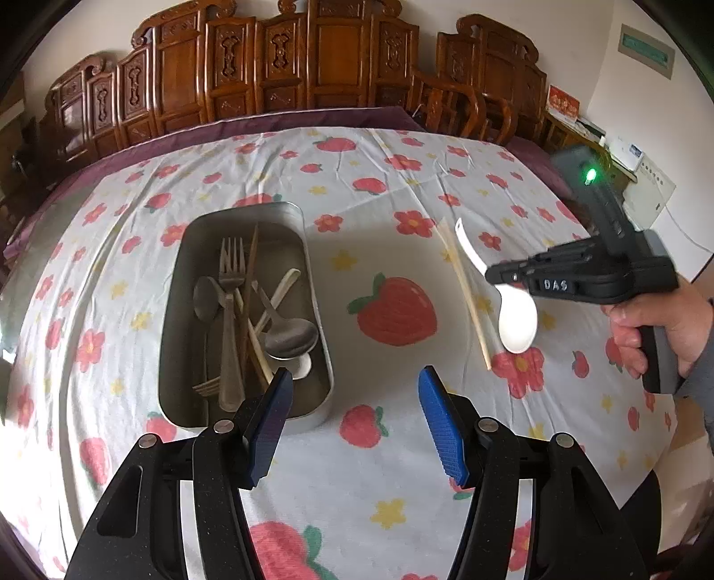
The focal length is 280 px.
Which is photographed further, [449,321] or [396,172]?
[396,172]

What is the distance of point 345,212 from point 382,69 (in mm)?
1041

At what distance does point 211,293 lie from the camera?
0.242 m

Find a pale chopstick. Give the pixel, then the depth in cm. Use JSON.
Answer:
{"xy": [466, 290], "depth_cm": 28.1}

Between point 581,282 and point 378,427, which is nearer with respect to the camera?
point 581,282

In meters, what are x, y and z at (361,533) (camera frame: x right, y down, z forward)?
(0.003, 0.166, 0.146)

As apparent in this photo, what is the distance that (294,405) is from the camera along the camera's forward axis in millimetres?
200

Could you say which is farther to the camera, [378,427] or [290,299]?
[290,299]

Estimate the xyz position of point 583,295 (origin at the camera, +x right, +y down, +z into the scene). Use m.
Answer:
(0.144, -0.005, 0.130)

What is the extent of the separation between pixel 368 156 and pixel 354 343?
0.364 m

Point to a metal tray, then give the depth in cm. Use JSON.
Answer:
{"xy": [179, 285], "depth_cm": 20.3}

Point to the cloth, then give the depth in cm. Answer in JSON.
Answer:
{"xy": [392, 188], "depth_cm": 38.4}

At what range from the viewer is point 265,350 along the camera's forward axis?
198 millimetres

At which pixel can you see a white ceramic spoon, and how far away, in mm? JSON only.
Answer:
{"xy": [516, 323], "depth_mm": 230}

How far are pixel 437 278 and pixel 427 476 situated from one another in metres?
0.198

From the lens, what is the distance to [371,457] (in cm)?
18.2

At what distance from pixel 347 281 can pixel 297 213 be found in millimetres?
85

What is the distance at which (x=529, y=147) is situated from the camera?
38.13 inches

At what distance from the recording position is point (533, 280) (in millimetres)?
167

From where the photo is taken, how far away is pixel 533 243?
0.351 metres

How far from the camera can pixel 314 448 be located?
18.2 centimetres
